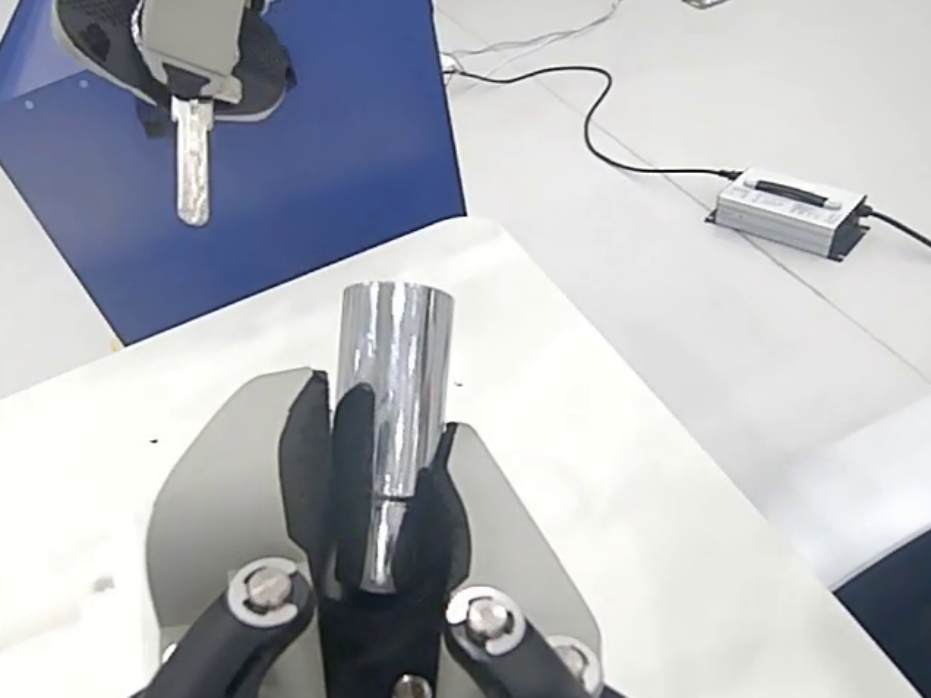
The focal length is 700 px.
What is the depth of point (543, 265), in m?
1.562
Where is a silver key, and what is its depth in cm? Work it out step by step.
Location: (188, 111)
Edges: (193, 101), (193, 224)
Size in pixels = 224 − 101 = 123 px
Real size ≈ 3.0 cm
Depth = focal length × real size ÷ size in pixels = 700 × 3.0 ÷ 123 = 17.1 cm
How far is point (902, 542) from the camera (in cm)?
61.5
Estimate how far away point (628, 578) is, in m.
0.407
